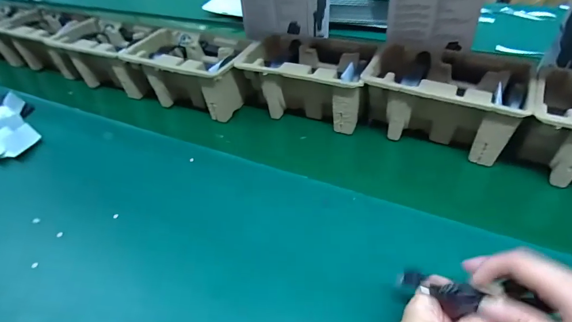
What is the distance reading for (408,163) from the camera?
0.56 meters

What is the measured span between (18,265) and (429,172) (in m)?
0.60

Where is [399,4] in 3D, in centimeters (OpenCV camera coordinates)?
(19.8, -27.3, 57.4)

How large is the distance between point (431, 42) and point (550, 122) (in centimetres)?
27.3

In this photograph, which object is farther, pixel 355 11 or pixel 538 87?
pixel 355 11

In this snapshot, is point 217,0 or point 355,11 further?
point 217,0

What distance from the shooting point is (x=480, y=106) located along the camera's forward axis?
435 mm

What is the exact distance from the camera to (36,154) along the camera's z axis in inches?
23.40

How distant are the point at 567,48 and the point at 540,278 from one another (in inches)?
19.86

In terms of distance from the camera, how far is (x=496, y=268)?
25.5 centimetres

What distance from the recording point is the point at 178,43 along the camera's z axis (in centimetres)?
66.3

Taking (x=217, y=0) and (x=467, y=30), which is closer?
(x=467, y=30)

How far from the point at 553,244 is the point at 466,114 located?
0.22 meters

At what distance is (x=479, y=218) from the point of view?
20.46 inches

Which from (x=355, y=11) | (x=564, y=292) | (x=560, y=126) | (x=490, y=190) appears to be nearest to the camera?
(x=564, y=292)

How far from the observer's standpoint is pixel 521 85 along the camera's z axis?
453 millimetres

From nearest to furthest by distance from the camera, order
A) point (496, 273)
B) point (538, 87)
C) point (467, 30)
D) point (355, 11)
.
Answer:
point (496, 273) → point (538, 87) → point (467, 30) → point (355, 11)

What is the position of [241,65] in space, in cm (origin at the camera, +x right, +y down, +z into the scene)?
(-7.4, -16.0, 55.2)

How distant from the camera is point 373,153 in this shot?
0.59 metres

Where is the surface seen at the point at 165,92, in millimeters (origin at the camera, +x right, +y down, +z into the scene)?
(-239, -137, 654)

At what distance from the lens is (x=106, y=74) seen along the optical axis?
28.57 inches

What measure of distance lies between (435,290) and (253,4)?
0.62 meters

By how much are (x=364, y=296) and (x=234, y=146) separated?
325 millimetres
